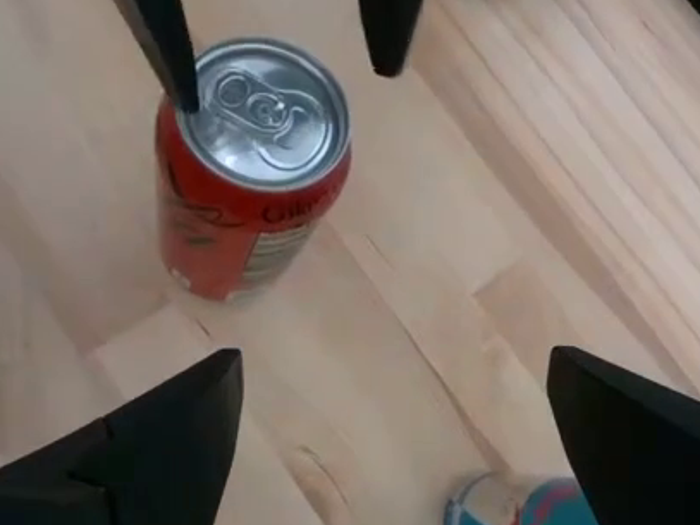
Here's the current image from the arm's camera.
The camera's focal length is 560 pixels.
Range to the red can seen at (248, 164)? I'd say 0.164 m.
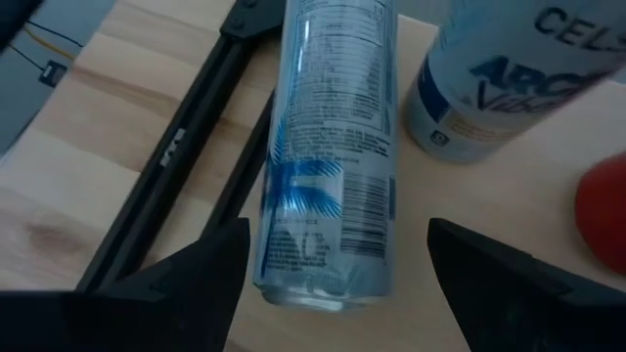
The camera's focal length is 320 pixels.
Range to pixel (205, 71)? I'd say 0.218 m.
